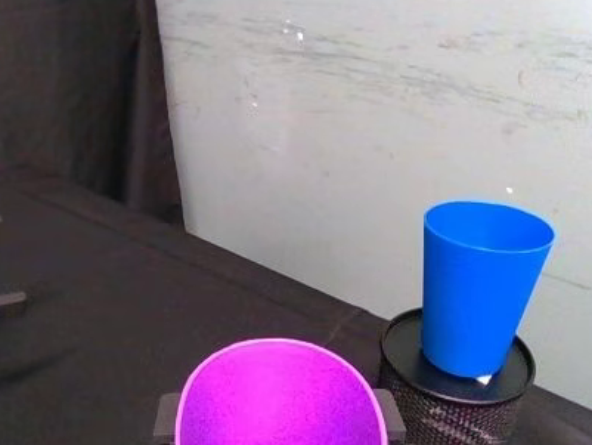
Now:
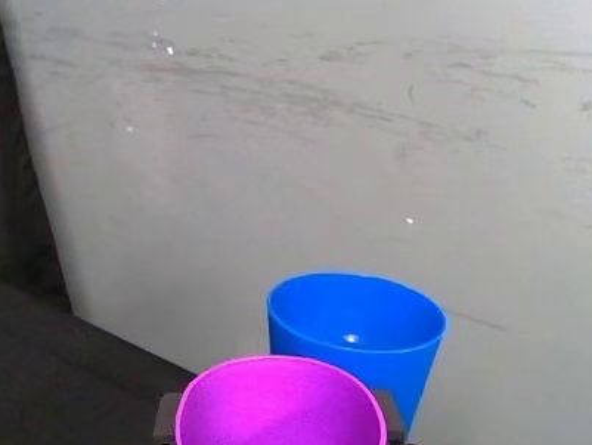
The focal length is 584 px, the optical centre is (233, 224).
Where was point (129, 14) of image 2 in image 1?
[265, 3]
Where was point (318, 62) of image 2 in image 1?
[437, 50]
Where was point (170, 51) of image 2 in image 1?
[300, 36]
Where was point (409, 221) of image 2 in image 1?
[509, 190]
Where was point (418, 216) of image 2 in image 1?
[518, 186]
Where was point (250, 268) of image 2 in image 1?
[356, 230]
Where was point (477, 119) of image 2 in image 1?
[580, 101]
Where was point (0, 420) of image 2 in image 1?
[184, 314]
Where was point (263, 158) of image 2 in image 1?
[378, 133]
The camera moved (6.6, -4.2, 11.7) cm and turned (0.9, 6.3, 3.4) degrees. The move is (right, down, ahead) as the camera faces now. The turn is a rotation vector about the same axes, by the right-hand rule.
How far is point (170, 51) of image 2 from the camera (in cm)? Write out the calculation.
In image 1: (300, 36)
Lens distortion: small
With the camera's turn undone = (300, 36) rotated by (-0.9, -6.3, -3.4) degrees = (225, 45)
Parallax in x = 225 - 170 = 55 px
Pixels from centre = 225 - 233 = -8 px
Depth = (focal length · move right - pixels from centre · move ahead) / parallax = (584 · 6.6 - (-8) · 11.7) / 55 = (3854.4 - (-93.6)) / 55 = 3948 / 55 = 71.8 cm
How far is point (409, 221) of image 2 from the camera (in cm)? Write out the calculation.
In image 1: (509, 190)
Lens distortion: small
With the camera's turn undone = (509, 190) rotated by (-0.9, -6.3, -3.4) degrees = (432, 187)
Parallax in y = 187 - 221 = -34 px
Pixels from centre = 187 - 224 = -37 px
Depth = (focal length · move down - pixels from centre · move ahead) / parallax = (584 · (-4.2) - (-37) · 11.7) / (-34) = (-2452.8 - (-432.9)) / (-34) = -2019.9 / (-34) = 59.4 cm
